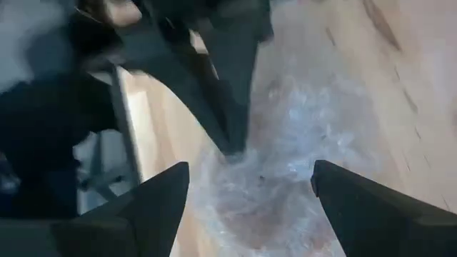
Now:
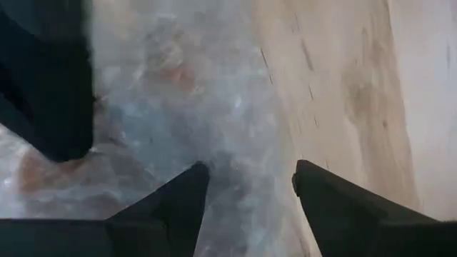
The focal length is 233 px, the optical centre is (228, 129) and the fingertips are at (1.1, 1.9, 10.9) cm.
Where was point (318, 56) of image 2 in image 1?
[421, 100]
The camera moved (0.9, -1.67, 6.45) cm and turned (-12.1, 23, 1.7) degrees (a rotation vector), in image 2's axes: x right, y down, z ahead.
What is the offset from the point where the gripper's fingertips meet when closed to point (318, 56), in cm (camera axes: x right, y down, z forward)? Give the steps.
Match in image 1: (421, 100)
Lens distortion: small, but there's too little parallax to triangulate reliably
Depth ≈ 16.4 cm
Right of the camera = (x - centre x) * depth / focal length = (318 - 228) * 16.4 / 233 = 6.3 cm
Down from the camera = (y - centre y) * depth / focal length = (56 - 129) * 16.4 / 233 = -5.1 cm
From the fingertips = (right, down, depth) - fingertips = (6.3, -5.1, 16.4) - (1.1, 1.9, 10.9) = (5.2, -7.0, 5.5) cm
Between the fingers? no
